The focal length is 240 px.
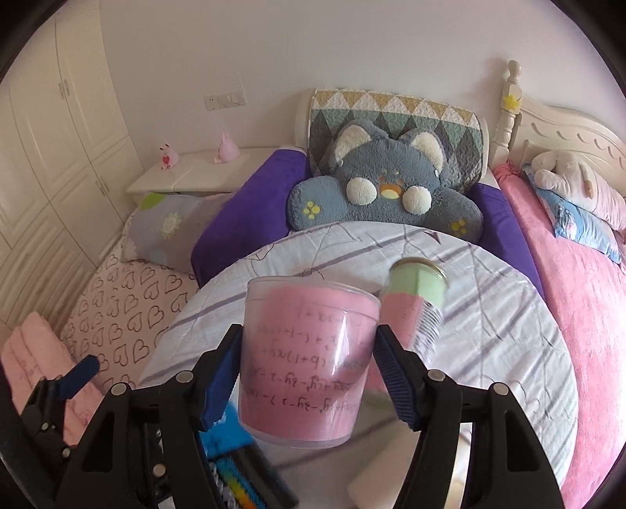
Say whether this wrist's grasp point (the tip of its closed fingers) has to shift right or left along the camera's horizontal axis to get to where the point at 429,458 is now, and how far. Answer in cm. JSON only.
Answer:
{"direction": "right", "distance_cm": 2.9}

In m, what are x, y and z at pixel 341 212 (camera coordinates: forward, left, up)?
(0.754, -0.104, 0.179)

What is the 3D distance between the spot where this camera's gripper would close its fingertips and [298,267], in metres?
0.18

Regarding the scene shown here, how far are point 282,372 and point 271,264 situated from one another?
22.8cm

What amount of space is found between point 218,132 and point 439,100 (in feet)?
3.70

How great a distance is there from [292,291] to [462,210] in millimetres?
724

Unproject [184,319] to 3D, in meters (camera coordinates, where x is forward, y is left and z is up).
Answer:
(0.266, 0.153, -0.063)

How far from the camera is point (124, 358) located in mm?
658

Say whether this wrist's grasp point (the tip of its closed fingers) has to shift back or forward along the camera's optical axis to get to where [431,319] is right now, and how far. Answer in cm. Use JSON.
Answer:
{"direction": "forward", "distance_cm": 4.8}

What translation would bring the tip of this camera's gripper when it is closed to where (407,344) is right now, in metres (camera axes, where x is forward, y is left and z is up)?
(0.036, -0.074, -0.021)

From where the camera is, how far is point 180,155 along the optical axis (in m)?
1.28

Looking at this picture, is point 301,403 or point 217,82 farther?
point 217,82

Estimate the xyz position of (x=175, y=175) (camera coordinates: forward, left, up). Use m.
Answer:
(1.095, 0.718, 0.503)

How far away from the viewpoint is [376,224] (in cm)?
34.4

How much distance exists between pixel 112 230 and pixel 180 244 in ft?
3.66

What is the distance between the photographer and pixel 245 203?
2.107 feet

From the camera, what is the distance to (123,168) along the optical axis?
1.29 metres

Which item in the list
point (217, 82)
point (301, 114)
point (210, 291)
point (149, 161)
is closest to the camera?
point (210, 291)

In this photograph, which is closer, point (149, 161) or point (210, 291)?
point (210, 291)

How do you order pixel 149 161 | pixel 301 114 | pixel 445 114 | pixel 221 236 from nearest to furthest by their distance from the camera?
pixel 221 236, pixel 445 114, pixel 301 114, pixel 149 161

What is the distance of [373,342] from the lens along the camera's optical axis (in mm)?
106

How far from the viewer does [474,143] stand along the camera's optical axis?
635 mm

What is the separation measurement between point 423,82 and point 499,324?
953 millimetres

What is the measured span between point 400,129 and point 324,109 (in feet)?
0.95

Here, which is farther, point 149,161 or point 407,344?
point 149,161

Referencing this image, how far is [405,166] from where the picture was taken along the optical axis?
25.95 inches

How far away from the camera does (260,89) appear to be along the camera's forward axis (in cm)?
89.1
